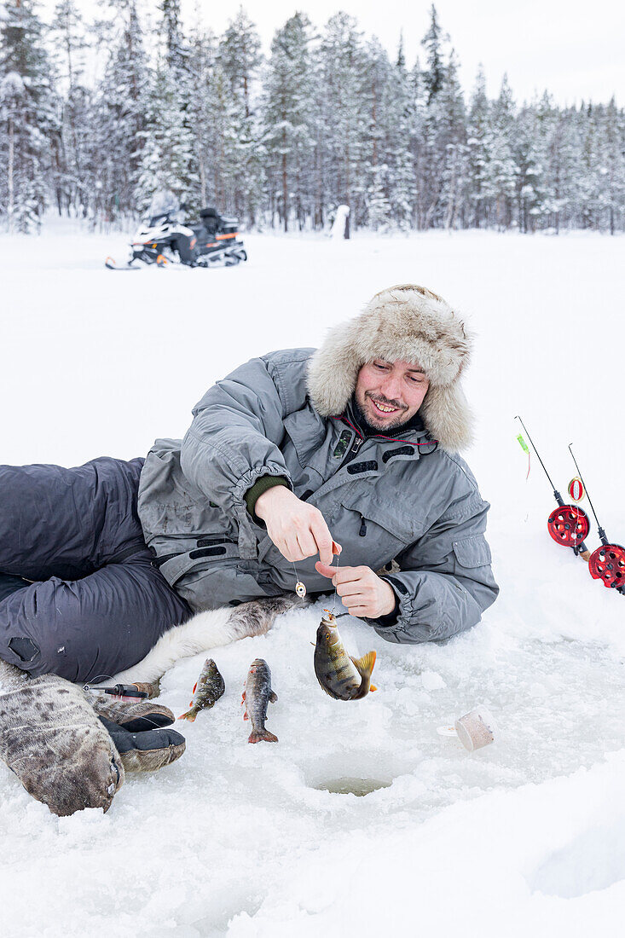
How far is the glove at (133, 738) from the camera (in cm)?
215.4
